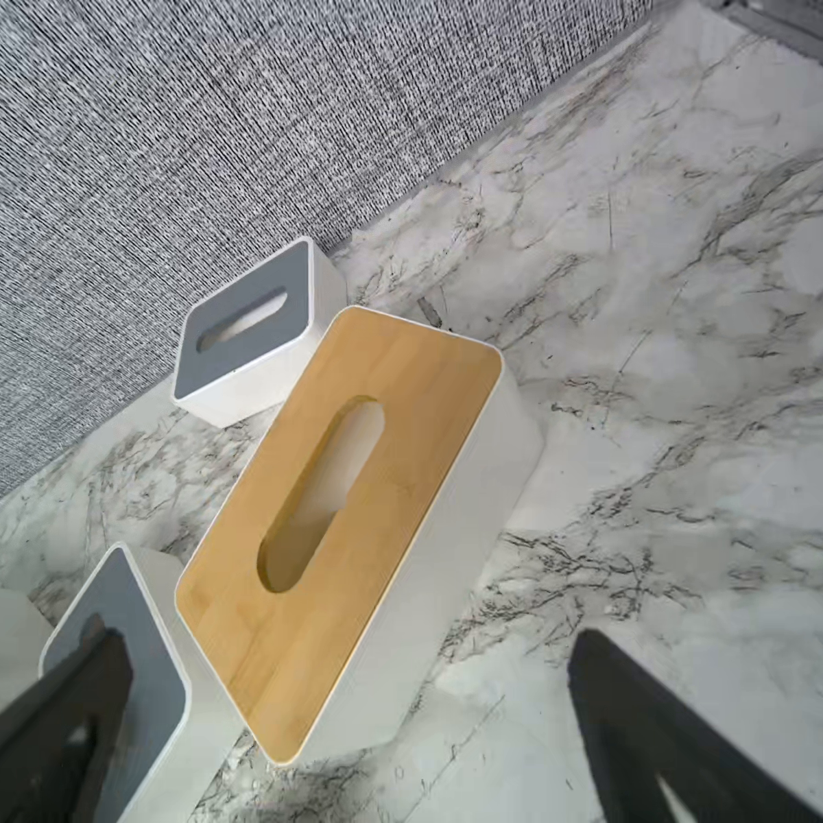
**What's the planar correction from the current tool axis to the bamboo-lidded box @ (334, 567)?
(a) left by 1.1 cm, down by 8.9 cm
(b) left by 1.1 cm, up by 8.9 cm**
(a)

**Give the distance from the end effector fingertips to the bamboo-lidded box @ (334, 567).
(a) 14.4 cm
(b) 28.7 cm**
(a)

